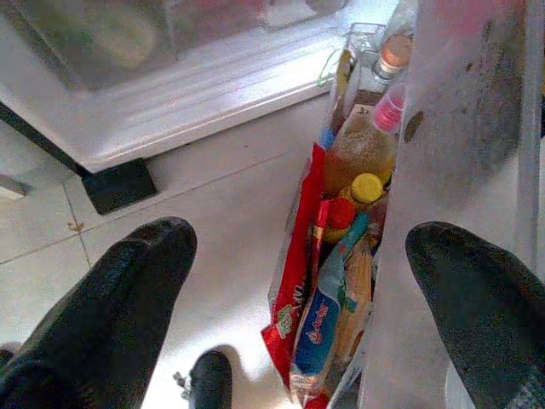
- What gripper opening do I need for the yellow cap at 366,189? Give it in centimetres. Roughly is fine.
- roughly 3 centimetres
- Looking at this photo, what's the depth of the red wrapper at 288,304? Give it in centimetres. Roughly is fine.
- roughly 33 centimetres
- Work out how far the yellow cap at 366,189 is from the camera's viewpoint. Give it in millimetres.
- roughly 389 millimetres
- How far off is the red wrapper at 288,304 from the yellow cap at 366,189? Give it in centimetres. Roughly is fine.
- roughly 16 centimetres
